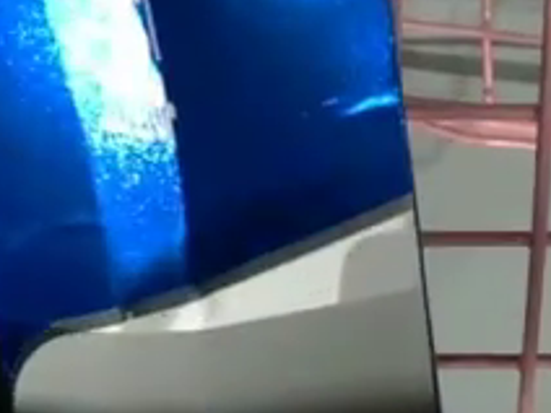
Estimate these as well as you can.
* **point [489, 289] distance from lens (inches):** 29.9
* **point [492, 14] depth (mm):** 626
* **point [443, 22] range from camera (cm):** 63.7
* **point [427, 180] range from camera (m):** 0.732
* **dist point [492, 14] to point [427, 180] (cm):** 16.5
